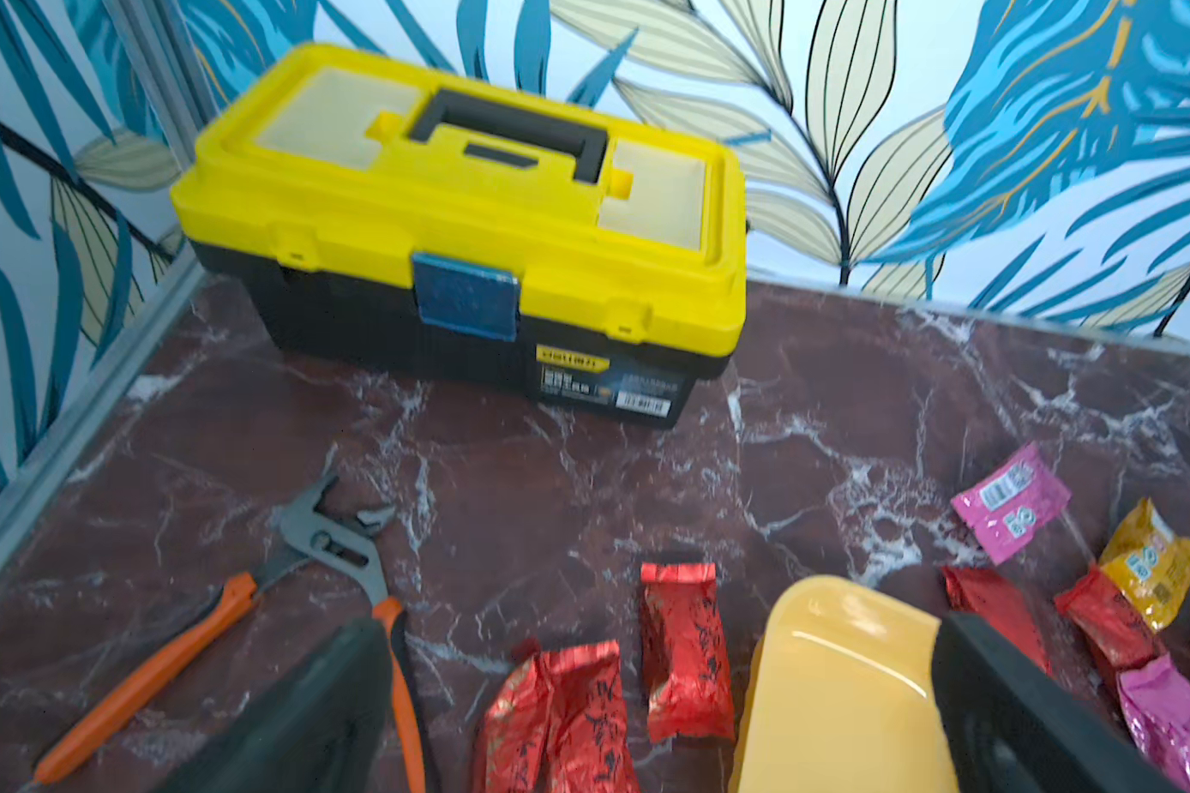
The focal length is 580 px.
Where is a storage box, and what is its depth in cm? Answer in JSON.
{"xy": [447, 225], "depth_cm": 32.2}
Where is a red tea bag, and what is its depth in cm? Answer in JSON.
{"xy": [687, 657], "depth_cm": 33.2}
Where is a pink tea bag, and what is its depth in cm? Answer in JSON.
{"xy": [1018, 496], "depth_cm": 44.2}
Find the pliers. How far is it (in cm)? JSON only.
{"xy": [321, 539], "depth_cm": 33.6}
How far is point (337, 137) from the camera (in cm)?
35.1
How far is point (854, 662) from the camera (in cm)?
35.8
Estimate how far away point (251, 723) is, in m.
0.070
